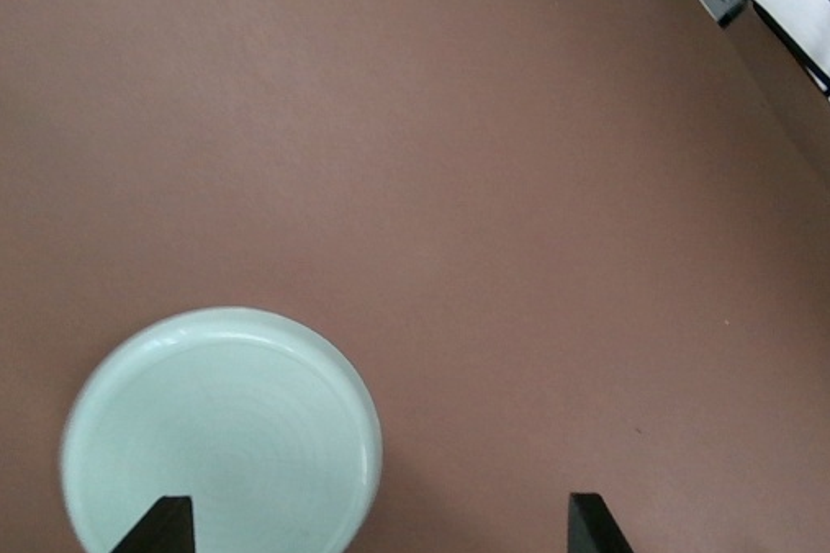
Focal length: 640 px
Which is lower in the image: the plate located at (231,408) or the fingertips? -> the fingertips
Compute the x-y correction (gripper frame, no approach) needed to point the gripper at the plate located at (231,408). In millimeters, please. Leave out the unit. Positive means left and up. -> [101, -38]
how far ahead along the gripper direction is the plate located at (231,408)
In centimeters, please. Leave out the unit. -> 20.4
